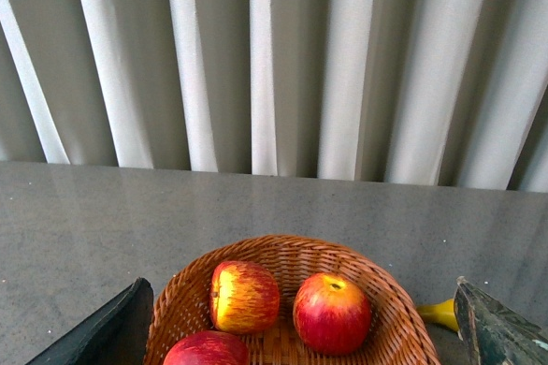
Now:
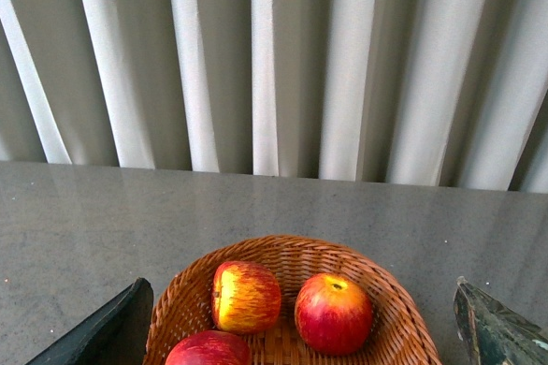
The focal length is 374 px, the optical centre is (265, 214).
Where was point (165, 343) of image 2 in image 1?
[163, 343]
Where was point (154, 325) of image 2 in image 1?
[152, 325]
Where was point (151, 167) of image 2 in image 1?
[150, 166]
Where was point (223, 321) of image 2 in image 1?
[221, 321]
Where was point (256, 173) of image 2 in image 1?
[255, 173]
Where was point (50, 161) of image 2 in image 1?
[49, 161]
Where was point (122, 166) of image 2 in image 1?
[120, 166]
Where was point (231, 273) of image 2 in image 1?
[229, 273]
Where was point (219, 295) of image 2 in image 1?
[217, 295]
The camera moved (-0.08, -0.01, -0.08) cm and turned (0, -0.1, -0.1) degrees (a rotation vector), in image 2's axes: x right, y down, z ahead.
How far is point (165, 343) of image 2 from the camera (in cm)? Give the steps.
In image 1: (163, 343)
Lens distortion: small
Without the rotation = (163, 343) rotated by (0, 0.1, 0.1) degrees = (163, 343)
Parallax in x = 163 - 165 = -2 px, too small to triangulate
Depth ≈ 31.6 cm
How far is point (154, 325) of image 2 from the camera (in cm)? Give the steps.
In image 1: (152, 325)
Lens distortion: small
Without the rotation = (152, 325) rotated by (0, 0.1, 0.1) degrees = (153, 325)
Parallax in x = 153 - 154 = -1 px, too small to triangulate
Depth ≈ 31.3 cm
